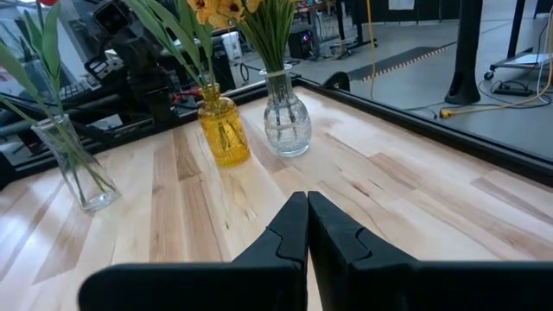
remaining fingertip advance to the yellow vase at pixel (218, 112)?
roughly 0.330 m
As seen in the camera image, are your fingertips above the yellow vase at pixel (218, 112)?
no
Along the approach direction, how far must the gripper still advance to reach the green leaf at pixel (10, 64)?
roughly 0.245 m
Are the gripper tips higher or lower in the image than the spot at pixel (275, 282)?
higher
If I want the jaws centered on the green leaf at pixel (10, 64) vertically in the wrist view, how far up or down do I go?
up: 0.044 m
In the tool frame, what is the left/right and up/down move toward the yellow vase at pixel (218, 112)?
left: 0.107 m, then down: 0.031 m
